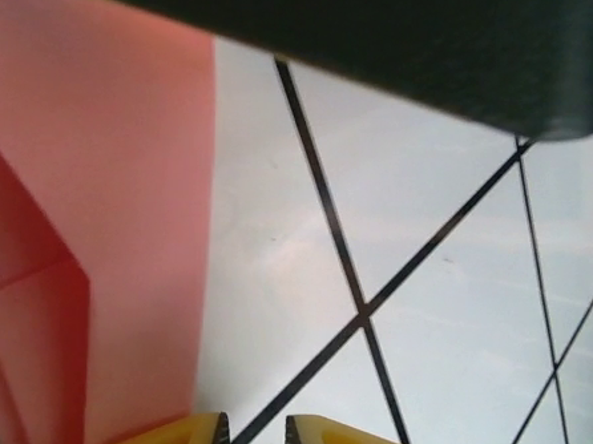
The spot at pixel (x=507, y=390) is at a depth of 19.8 cm.
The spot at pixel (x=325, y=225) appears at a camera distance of 12.2 cm.
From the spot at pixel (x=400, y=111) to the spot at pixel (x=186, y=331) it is 8.3 cm.
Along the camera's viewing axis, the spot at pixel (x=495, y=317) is 18.8 cm out.
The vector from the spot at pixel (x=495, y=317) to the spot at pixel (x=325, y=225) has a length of 9.6 cm.
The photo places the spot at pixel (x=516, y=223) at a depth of 19.7 cm.
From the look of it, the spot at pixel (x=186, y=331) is 9.5 cm from the camera.
